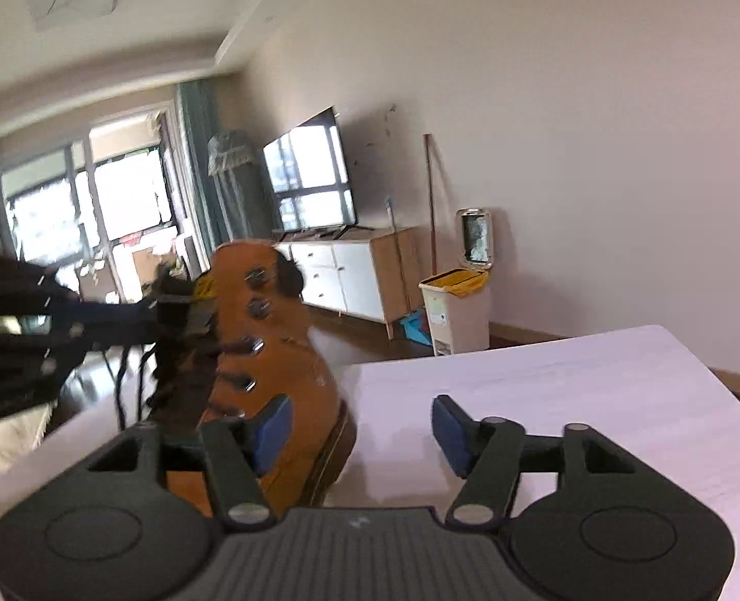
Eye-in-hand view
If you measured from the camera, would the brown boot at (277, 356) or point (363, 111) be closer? the brown boot at (277, 356)
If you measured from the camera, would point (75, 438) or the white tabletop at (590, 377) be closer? the white tabletop at (590, 377)
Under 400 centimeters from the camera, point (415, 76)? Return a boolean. true
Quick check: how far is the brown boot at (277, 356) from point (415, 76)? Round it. 196 centimeters
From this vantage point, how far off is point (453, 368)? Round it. 40 centimeters
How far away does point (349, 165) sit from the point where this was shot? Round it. 242 centimeters
